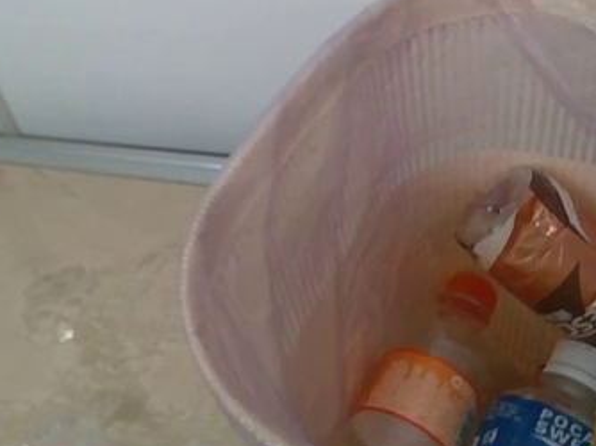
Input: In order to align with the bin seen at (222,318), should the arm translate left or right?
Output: left
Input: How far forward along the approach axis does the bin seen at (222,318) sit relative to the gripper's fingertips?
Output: 11.1 cm
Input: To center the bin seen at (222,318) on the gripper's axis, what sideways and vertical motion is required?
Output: left 1.2 cm, then down 7.8 cm
